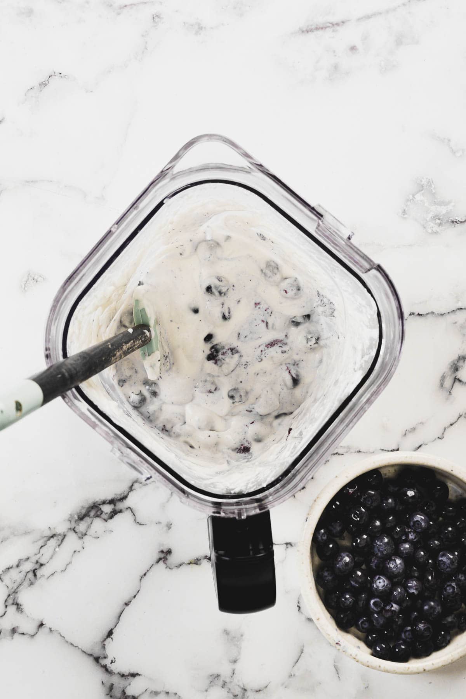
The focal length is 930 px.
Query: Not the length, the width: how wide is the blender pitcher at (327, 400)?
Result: roughly 180 mm
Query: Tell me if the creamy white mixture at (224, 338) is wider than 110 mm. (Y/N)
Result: Y
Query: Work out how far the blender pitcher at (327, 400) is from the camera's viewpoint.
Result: roughly 498 mm
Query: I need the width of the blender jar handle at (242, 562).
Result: roughly 31 mm
